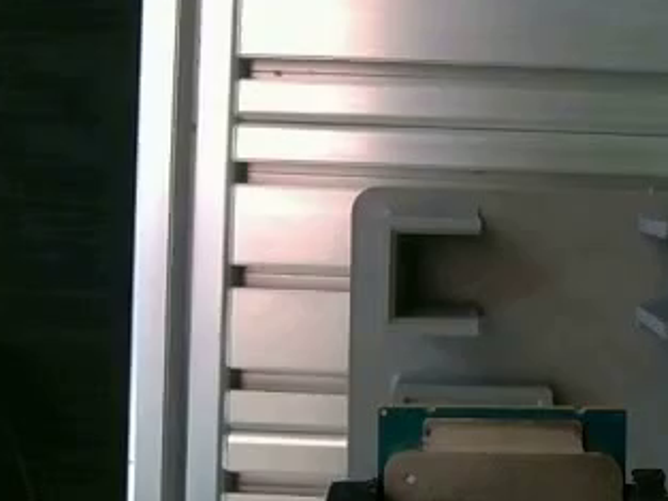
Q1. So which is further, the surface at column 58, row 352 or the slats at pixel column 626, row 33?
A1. The more distant is the surface at column 58, row 352.

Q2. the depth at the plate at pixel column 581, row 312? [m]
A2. 0.312 meters.

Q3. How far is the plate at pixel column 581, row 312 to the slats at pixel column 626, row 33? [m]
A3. My estimate is 0.108 meters.

